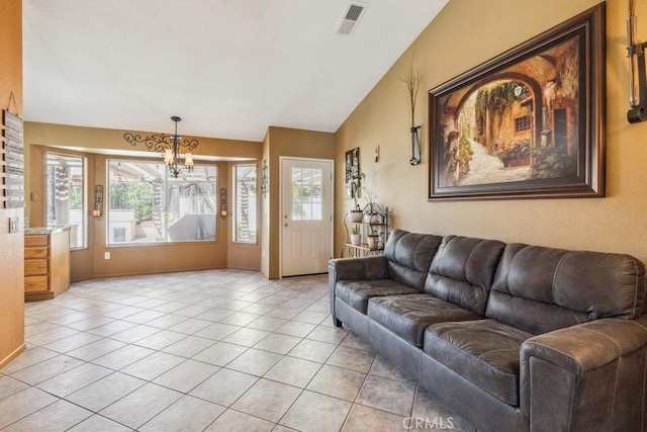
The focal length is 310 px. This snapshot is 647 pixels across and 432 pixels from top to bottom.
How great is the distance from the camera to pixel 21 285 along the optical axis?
2.59 meters

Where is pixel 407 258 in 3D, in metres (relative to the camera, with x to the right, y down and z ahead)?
(0.82, 0.41, 2.97)

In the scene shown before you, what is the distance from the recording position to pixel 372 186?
173 inches

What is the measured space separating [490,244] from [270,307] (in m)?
2.53

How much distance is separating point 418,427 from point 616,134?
202cm

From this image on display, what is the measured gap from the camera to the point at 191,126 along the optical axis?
16.6ft

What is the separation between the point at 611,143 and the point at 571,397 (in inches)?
59.2

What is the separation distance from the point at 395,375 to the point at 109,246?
5376 millimetres

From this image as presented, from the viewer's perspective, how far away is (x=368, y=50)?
3.63 m

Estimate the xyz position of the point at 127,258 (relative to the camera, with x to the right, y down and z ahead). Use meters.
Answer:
(-3.50, 0.76, 5.50)

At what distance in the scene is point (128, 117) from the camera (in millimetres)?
4648

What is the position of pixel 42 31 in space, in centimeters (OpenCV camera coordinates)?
(-271, -178, 296)

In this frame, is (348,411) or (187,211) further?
(187,211)

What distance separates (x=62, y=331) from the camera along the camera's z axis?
297cm

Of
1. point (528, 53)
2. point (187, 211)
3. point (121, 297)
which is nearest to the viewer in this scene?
point (528, 53)

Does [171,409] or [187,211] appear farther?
[187,211]

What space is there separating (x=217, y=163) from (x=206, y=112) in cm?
153

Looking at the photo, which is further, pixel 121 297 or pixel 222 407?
pixel 121 297

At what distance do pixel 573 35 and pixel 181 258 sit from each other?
6.13 metres

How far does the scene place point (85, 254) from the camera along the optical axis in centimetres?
518

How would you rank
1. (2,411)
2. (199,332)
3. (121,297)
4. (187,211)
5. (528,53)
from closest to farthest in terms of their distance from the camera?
1. (2,411)
2. (528,53)
3. (199,332)
4. (121,297)
5. (187,211)

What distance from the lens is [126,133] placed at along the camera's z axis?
16.5 feet

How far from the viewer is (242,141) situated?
5680 mm
